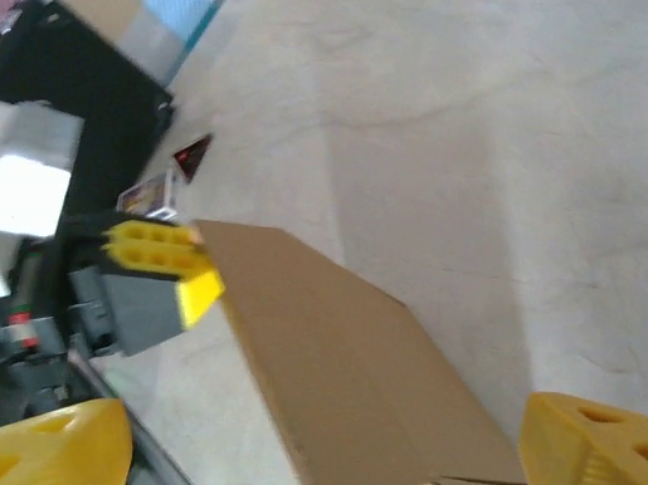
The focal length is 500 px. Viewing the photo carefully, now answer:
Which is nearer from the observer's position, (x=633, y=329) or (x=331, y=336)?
(x=331, y=336)

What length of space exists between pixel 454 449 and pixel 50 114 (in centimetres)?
21.5

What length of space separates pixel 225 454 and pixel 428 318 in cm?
20.3

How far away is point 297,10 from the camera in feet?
2.04

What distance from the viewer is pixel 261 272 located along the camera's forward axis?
0.22 metres

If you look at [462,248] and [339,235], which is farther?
[339,235]

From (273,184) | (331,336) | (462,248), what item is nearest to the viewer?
(331,336)

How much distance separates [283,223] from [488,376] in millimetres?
241

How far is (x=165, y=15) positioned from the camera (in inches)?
29.39

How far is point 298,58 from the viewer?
581 millimetres

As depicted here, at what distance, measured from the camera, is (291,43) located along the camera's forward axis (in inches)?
23.68

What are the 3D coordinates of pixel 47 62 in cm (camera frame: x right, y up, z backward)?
(-30.4, 19.8, -53.1)

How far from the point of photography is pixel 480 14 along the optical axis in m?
0.46

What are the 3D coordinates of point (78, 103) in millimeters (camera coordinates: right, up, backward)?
(-288, 163, -569)

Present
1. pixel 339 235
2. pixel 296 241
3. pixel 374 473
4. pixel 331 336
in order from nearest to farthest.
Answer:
pixel 374 473 < pixel 331 336 < pixel 296 241 < pixel 339 235

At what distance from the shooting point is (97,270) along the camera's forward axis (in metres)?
0.22

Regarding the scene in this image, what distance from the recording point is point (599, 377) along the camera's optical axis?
29.4 cm

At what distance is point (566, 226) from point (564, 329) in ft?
0.24

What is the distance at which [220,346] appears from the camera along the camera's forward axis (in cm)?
46.1

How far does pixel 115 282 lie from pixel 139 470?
307mm

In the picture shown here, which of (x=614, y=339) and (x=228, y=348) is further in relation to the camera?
(x=228, y=348)

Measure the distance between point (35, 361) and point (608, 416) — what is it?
214 millimetres

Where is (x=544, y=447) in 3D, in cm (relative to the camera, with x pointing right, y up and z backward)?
(3.7, -3.5, -8.4)
